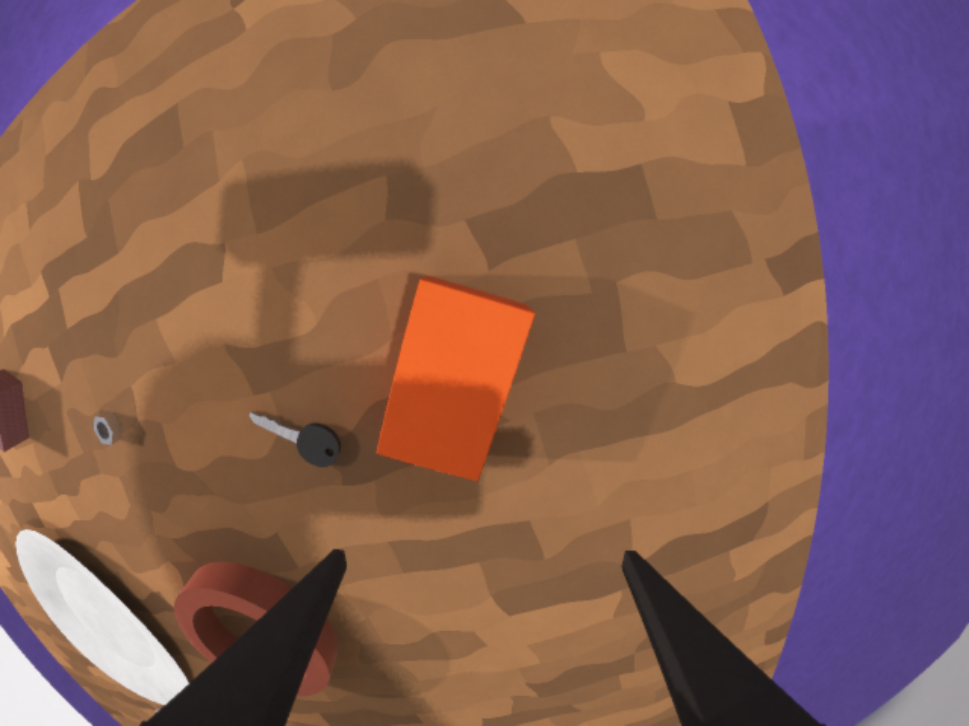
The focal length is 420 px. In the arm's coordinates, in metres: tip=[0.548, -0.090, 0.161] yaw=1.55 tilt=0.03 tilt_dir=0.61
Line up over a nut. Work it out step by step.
Nut: at (112, 427)
Where the gripper would land: (481, 445)
Gap right in the image ≈ -0.197 m
Gap up in the image ≈ 0.003 m
Image right, in the arm's axes = (cos(yaw), sin(yaw)) = (cos(1.55), sin(1.55)) = (0.021, 1.000)
Image up, in the arm's axes = (-sin(yaw), cos(yaw)) = (-1.000, 0.021)
Move = gap right × image right + gap up × image up = -0.197 × (0.021, 1.000) + 0.003 × (-1.000, 0.021) = (-0.007, -0.197) m
Target = tip + move = (0.548, -0.090) + (-0.007, -0.197) = (0.541, -0.287) m
Length of the move = √((-0.007)² + (-0.197)²) = 0.197 m
Lined up to begin with (within 0.02 m)? 0.197 ≥ 0.02, so no
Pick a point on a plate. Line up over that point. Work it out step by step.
Plate: at (97, 620)
Where the gripper would land: (481, 445)
Gap right in the image ≈ -0.349 m
Gap up in the image ≈ -0.203 m
Image right, in the arm's axes = (cos(yaw), sin(yaw)) = (cos(1.55), sin(1.55)) = (0.021, 1.000)
Image up, in the arm's axes = (-sin(yaw), cos(yaw)) = (-1.000, 0.021)
Move = gap right × image right + gap up × image up = -0.349 × (0.021, 1.000) + (-0.203) × (-1.000, 0.021) = (0.196, -0.353) m
Target = tip + move = (0.548, -0.090) + (0.196, -0.353) = (0.744, -0.443) m
Length of the move = √(0.196² + (-0.353)²) = 0.404 m
Lined up to begin with (within 0.02 m)? 0.404 ≥ 0.02, so no
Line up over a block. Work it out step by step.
Block: at (453, 377)
Where the gripper would land: (481, 445)
Gap right in the image ≈ -0.009 m
Gap up in the image ≈ 0.037 m
Image right, in the arm's axes = (cos(yaw), sin(yaw)) = (cos(1.55), sin(1.55)) = (0.021, 1.000)
Image up, in the arm's axes = (-sin(yaw), cos(yaw)) = (-1.000, 0.021)
Move = gap right × image right + gap up × image up = -0.009 × (0.021, 1.000) + 0.037 × (-1.000, 0.021) = (-0.037, -0.008) m
Target = tip + move = (0.548, -0.090) + (-0.037, -0.008) = (0.511, -0.098) m
Length of the move = √((-0.037)² + (-0.008)²) = 0.038 m
Lined up to begin with (within 0.02 m)? 0.038 ≥ 0.02, so no
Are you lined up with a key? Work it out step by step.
Key: at (306, 439)
Where the gripper would land: (481, 445)
Gap right in the image ≈ -0.074 m
Gap up in the image ≈ 0.002 m
Image right, in the arm's axes = (cos(yaw), sin(yaw)) = (cos(1.55), sin(1.55)) = (0.021, 1.000)
Image up, in the arm's axes = (-sin(yaw), cos(yaw)) = (-1.000, 0.021)
Move = gap right × image right + gap up × image up = -0.074 × (0.021, 1.000) + 0.002 × (-1.000, 0.021) = (-0.004, -0.074) m
Target = tip + move = (0.548, -0.090) + (-0.004, -0.074) = (0.544, -0.164) m
Length of the move = √((-0.004)² + (-0.074)²) = 0.074 m
Lined up (within 0.02 m)? 0.074 ≥ 0.02, so no
